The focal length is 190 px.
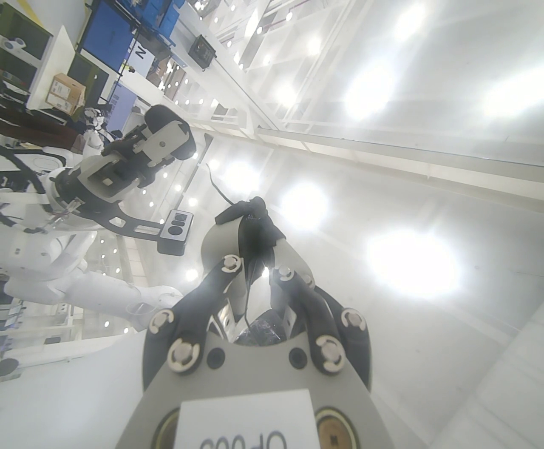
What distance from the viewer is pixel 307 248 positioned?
9.237 feet

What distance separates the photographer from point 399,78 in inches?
102.35

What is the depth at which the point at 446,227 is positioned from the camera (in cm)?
188.1

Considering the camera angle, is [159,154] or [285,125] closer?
[159,154]

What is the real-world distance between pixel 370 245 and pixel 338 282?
0.60 meters

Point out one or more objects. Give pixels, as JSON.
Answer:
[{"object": "tie", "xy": [216, 185]}]

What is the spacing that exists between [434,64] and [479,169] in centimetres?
186.2

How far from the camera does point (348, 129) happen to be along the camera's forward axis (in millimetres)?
2794

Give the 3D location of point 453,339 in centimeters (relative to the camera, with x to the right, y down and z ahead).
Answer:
(166.4, 100.4, 164.3)

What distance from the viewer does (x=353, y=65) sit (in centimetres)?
300.1

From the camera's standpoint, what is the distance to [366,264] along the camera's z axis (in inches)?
87.58

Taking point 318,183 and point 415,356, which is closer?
point 415,356

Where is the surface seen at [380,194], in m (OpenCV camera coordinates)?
(1.498, -0.354, 2.389)

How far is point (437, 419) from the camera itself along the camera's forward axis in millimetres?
1561

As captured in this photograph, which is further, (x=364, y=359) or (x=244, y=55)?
(x=244, y=55)

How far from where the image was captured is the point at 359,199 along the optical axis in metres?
2.56

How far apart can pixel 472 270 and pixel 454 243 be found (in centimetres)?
26.0

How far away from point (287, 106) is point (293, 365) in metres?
4.28
